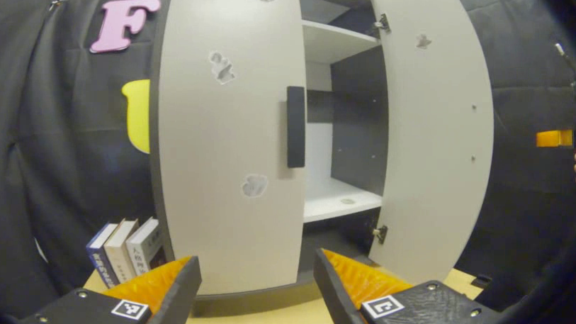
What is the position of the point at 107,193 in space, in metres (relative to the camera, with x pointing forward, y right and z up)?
(0.704, -0.727, -0.166)

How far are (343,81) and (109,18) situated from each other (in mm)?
1137

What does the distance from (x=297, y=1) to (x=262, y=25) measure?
124mm

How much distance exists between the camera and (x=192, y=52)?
315 millimetres

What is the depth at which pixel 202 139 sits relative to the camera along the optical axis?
34.6 cm

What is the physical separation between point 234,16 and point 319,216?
0.489 metres

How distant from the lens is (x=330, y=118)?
0.760 m

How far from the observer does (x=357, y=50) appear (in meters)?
0.552

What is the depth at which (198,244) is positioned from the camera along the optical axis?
0.365 metres

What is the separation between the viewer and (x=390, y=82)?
0.491 m

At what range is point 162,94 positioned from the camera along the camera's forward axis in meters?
0.307

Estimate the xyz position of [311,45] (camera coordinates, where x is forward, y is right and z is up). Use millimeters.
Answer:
(535, 74, 353)

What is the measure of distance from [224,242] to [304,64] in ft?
1.347

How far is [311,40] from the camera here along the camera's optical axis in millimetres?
508

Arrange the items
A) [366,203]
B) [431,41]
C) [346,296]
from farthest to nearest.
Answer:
[366,203] > [431,41] > [346,296]

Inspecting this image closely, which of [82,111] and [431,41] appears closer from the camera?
[431,41]

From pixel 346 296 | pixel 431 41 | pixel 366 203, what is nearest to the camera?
pixel 346 296

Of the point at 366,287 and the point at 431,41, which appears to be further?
the point at 431,41

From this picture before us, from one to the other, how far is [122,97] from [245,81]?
2.312ft

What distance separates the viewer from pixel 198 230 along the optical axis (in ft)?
1.190

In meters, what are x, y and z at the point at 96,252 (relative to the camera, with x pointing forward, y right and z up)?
(0.314, -0.391, -0.237)

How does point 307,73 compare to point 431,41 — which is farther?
point 307,73

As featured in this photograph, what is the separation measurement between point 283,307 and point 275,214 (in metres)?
0.365
